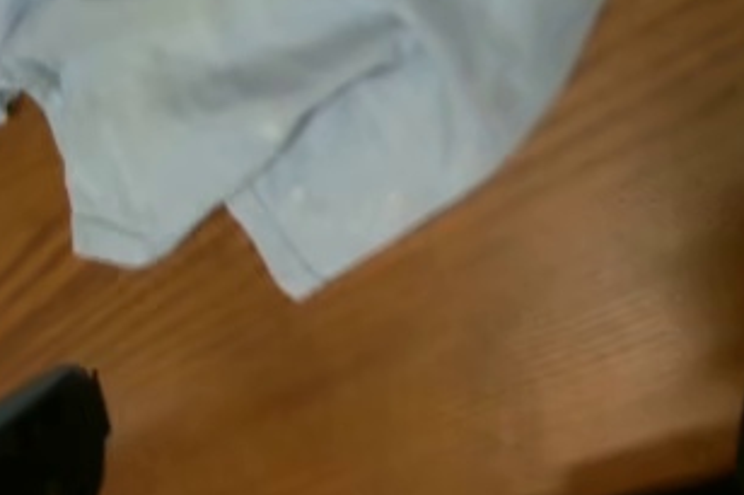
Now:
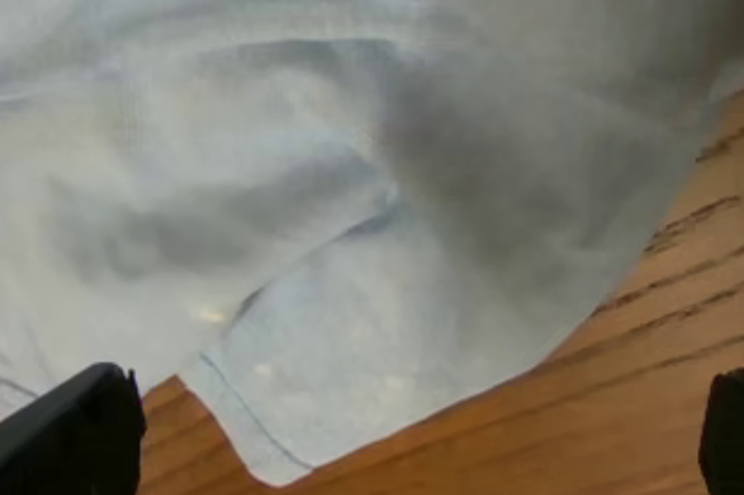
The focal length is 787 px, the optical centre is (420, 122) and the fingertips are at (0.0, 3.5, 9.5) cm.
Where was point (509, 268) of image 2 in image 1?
[481, 96]
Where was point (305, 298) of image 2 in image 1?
[335, 130]
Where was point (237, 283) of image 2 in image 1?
[296, 103]
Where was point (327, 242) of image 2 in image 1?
[358, 78]
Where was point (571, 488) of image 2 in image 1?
[519, 281]
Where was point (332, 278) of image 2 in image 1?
[357, 112]
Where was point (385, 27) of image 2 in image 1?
out of view
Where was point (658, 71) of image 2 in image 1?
out of view
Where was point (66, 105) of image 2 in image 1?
out of view
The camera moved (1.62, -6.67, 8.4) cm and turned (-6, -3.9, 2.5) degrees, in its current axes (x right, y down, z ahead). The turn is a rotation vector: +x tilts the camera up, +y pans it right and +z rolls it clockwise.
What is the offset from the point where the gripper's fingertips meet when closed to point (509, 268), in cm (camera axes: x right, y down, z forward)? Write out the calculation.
In image 1: (481, 96)
Lens distortion: small
With the camera's turn undone = (481, 96) rotated by (6, 3.9, -2.5) degrees = (533, 9)
Disparity in y = 9 - 268 = -259 px
Pixels from centre = 9 - 122 = -113 px
Depth = (focal length × move down - pixels from centre × move ahead) / disparity = (787 × (-6.67) - (-113) × 8.4) / (-259) = (-5249.29 - (-949.2)) / (-259) = -4300.09 / (-259) = 16.6 cm
Right of the camera = (x - centre x) × depth / focal length = (509 - 420) × 16.6 / 787 = 1.9 cm
Down from the camera = (y - centre y) × depth / focal length = (268 - 122) × 16.6 / 787 = 3.1 cm
From the fingertips = (right, down, depth) - fingertips = (1.9, 3.1, 16.6) - (0.0, 3.5, 9.5) = (1.9, -0.4, 7.1) cm
Between the fingers? no
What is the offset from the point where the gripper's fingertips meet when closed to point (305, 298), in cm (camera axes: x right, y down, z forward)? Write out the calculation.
In image 1: (335, 130)
Lens distortion: small
With the camera's turn undone = (335, 130) rotated by (6, 3.9, -2.5) degrees = (387, 50)
Disparity in y = 50 - 298 = -248 px
Pixels from centre = 50 - 122 = -72 px
Depth = (focal length × move down - pixels from centre × move ahead) / disparity = (787 × (-6.67) - (-72) × 8.4) / (-248) = (-5249.29 - (-604.8)) / (-248) = -4644.49 / (-248) = 18.7 cm
Right of the camera = (x - centre x) × depth / focal length = (305 - 420) × 18.7 / 787 = -2.7 cm
Down from the camera = (y - centre y) × depth / focal length = (298 - 122) × 18.7 / 787 = 4.2 cm
From the fingertips = (right, down, depth) - fingertips = (-2.7, 4.2, 18.7) - (0.0, 3.5, 9.5) = (-2.7, 0.7, 9.2) cm
Between the fingers? no
